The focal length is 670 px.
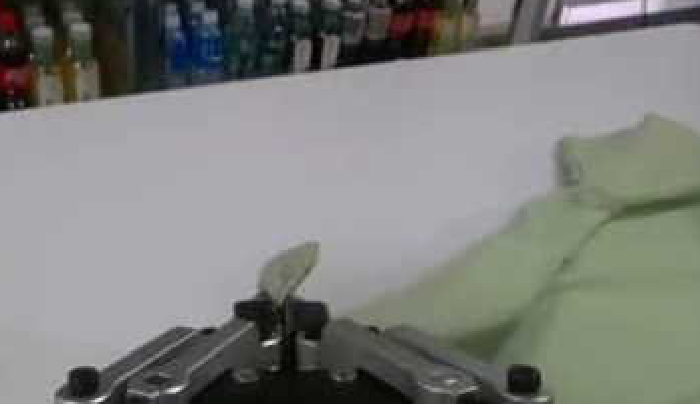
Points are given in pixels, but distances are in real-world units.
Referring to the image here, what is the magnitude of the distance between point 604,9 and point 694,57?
2468 mm

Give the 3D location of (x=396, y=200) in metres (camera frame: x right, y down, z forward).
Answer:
(0.029, -0.001, 0.463)

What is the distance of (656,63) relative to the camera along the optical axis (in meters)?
0.750

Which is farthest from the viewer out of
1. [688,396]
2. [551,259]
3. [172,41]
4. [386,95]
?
[172,41]

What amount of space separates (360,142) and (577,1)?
2.739m

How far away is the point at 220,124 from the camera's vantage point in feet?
1.666

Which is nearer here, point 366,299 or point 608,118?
point 366,299

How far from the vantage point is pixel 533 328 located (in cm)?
37.2

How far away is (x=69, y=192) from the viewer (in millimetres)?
407

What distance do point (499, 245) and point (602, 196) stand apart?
0.107 meters

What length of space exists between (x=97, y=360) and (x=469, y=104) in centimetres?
40.0

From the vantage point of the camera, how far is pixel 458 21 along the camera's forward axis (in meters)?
1.680

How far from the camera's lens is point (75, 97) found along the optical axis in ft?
3.949

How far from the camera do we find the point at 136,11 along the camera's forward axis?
43.55 inches

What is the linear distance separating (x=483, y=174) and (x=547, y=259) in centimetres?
11.7

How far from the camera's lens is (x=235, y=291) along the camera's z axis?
0.365 meters

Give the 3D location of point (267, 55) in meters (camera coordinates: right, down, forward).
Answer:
(-0.180, -0.316, 1.414)

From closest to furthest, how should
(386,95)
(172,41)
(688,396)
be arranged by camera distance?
1. (688,396)
2. (386,95)
3. (172,41)

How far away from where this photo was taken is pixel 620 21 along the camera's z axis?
10.147 feet

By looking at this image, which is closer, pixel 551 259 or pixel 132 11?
pixel 551 259

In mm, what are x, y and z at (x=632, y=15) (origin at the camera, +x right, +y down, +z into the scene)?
(1244, -839, 3143)

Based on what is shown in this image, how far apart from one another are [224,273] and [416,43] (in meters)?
1.368

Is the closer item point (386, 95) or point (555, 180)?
point (555, 180)
